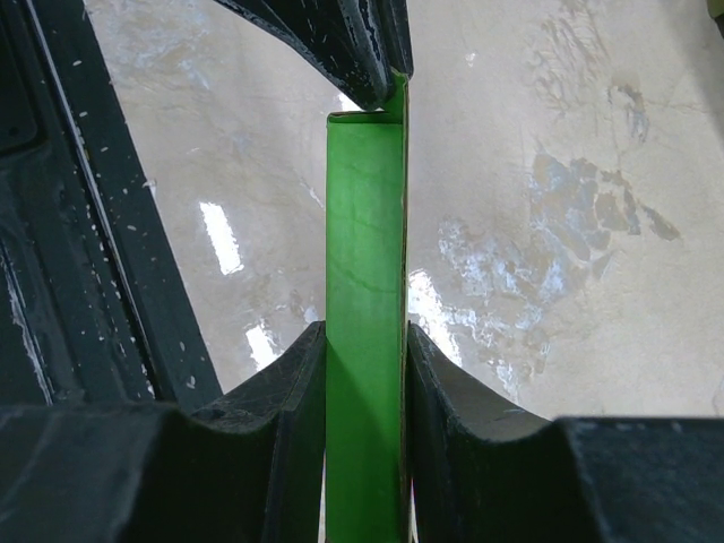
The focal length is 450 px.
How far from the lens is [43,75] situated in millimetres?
312

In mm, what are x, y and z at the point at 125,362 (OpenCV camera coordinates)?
(-163, 56, 292)

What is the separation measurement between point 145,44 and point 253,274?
0.604ft

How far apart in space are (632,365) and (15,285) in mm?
422

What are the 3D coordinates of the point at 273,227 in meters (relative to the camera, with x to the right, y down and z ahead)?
(-0.067, -0.035, 0.307)

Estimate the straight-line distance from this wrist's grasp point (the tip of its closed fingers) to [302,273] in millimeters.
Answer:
163

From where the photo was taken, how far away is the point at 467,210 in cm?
31.2

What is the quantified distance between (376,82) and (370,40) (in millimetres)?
11

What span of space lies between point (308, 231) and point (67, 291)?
0.17m

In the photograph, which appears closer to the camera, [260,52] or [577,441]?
[577,441]

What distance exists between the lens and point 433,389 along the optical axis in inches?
3.51

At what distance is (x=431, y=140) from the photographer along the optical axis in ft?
1.04

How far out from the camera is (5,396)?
0.28 meters

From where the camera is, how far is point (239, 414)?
0.243 feet

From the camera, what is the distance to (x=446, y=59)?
1.054 feet

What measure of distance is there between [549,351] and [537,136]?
0.502 feet

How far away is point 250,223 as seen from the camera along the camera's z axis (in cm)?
30.7

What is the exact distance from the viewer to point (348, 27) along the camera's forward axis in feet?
0.34

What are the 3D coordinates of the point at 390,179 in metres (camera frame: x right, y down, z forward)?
(0.006, -0.029, 0.130)

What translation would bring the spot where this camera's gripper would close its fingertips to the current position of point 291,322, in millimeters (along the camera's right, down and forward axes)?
(-53, 12, 152)

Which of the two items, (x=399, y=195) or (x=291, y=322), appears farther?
(x=291, y=322)

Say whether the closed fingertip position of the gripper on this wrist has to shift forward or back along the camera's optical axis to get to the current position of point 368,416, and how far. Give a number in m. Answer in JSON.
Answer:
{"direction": "back", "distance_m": 0.028}

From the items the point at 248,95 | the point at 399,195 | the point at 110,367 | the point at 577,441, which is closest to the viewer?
the point at 577,441

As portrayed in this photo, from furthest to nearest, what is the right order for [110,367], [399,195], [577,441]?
[110,367] → [399,195] → [577,441]

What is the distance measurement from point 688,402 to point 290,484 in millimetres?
337

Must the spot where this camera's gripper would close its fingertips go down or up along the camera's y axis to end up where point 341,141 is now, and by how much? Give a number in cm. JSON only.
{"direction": "up", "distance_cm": 5.9}
